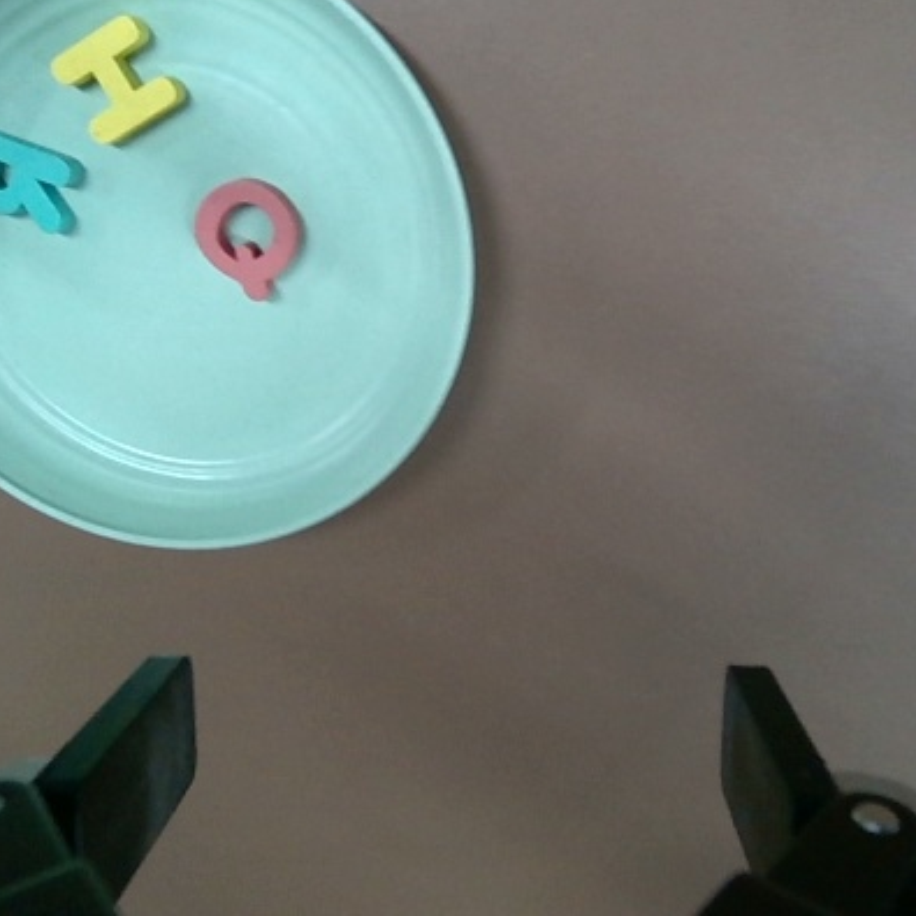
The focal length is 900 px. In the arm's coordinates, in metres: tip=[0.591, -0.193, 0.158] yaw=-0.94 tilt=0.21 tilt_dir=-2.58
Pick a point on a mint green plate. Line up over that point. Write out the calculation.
Mint green plate: pixel (235, 474)
Spot straight below the gripper: (494, 411)
Offset right in the picture ≈ -0.092 m
Offset up in the picture ≈ -0.019 m
Picture right, in the arm's axes = (cos(yaw), sin(yaw)) = (cos(-0.94), sin(-0.94)) = (0.590, -0.808)
Picture up, in the arm's axes = (-sin(yaw), cos(yaw)) = (0.808, 0.590)
Move = offset right · picture right + offset up · picture up = -0.092 · (0.590, -0.808) + (-0.019) · (0.808, 0.590) = (-0.070, 0.063) m
Goal = tip + move = (0.591, -0.193) + (-0.070, 0.063) = (0.521, -0.130) m
Length of the move = √((-0.070)² + 0.063²) = 0.094 m
Already lined up (within 0.02 m)? 0.094 ≥ 0.02, so no
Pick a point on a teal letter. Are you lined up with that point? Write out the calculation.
Teal letter: pixel (19, 182)
Spot straight below the gripper: (494, 411)
Offset right in the picture ≈ -0.150 m
Offset up in the picture ≈ 0.084 m
Picture right, in the arm's axes = (cos(yaw), sin(yaw)) = (cos(-0.94), sin(-0.94)) = (0.590, -0.808)
Picture up, in the arm's axes = (-sin(yaw), cos(yaw)) = (0.808, 0.590)
Move = offset right · picture right + offset up · picture up = -0.150 · (0.590, -0.808) + 0.084 · (0.808, 0.590) = (-0.021, 0.171) m
Goal = tip + move = (0.591, -0.193) + (-0.021, 0.171) = (0.570, -0.022) m
Length of the move = √((-0.021)² + 0.171²) = 0.172 m
Lined up (within 0.02 m)? 0.172 ≥ 0.02, so no
